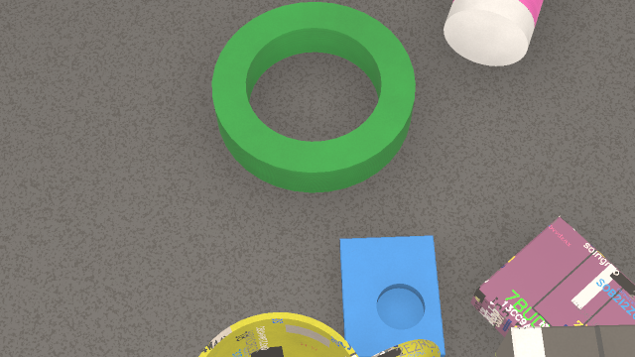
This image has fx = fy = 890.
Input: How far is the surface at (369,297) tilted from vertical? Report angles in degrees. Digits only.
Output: 90
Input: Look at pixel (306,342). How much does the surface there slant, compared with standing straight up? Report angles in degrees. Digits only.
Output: 2
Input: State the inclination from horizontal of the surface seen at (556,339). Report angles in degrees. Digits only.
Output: 0
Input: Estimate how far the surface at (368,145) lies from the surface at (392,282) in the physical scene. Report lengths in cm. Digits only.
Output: 7.5
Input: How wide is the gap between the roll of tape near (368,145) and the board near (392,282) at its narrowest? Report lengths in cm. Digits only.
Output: 3.3
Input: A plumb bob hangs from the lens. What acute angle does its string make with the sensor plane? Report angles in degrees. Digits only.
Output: 63
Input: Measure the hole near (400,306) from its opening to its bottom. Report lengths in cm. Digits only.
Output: 0.7
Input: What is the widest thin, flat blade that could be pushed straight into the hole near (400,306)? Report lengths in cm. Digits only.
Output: 2.5
